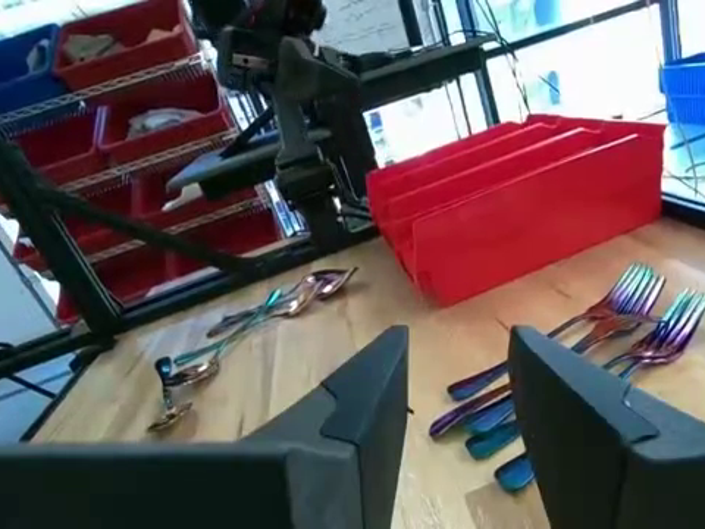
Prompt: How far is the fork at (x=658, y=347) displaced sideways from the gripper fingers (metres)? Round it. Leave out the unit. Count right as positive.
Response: 0.16

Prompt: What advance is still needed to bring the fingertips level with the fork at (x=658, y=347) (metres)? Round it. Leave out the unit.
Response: 0.19

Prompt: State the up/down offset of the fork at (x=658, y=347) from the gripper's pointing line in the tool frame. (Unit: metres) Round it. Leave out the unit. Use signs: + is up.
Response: -0.11

